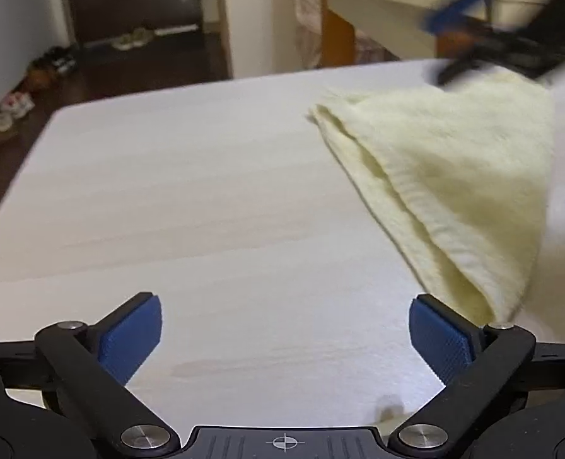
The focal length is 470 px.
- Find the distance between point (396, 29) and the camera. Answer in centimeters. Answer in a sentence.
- The camera depth at point (396, 29) is 68.1 cm.
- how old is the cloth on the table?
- Can't tell from the photo.
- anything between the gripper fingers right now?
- No, the jaws are open and empty.
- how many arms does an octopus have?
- An octopus has eight arms.
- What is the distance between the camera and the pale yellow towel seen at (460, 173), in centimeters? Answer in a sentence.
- Relative to the camera, the pale yellow towel seen at (460, 173) sits at a depth of 29.1 cm.
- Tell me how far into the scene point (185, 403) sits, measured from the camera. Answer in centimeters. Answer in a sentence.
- The distance from the camera to point (185, 403) is 17.3 cm.
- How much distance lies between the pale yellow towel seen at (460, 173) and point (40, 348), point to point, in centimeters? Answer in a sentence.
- A straight line from the pale yellow towel seen at (460, 173) to point (40, 348) would be 27.0 cm long.
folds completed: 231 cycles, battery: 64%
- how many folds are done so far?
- 231 cycles
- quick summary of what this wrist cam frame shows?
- An open gripper with blue finger pads over a pale table with a folded pale yellow cloth on it, a second blurry gripper at the upper right, and shoes on the dark floor in the background.
